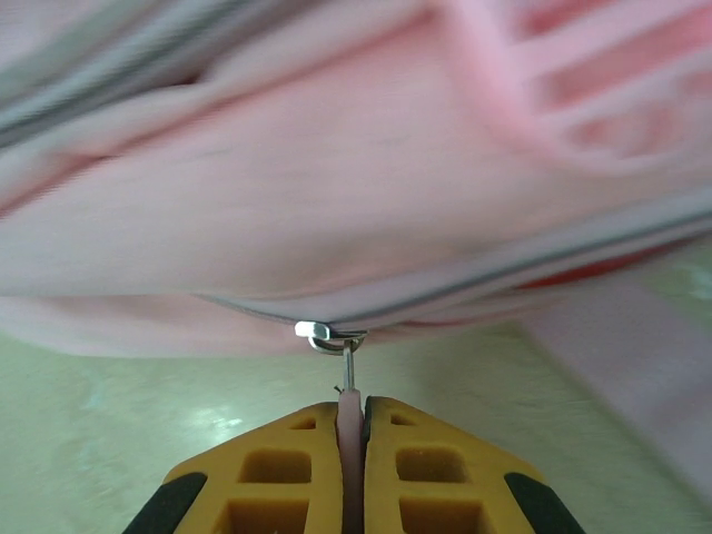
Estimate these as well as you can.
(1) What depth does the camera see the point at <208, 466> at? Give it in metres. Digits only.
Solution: 0.065
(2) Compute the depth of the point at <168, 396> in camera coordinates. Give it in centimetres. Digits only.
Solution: 14.3
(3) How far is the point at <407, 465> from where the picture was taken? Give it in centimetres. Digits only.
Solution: 7.1
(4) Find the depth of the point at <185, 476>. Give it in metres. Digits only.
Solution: 0.062
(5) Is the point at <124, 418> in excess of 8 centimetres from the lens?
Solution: yes
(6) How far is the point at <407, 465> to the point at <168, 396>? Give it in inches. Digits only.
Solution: 4.0
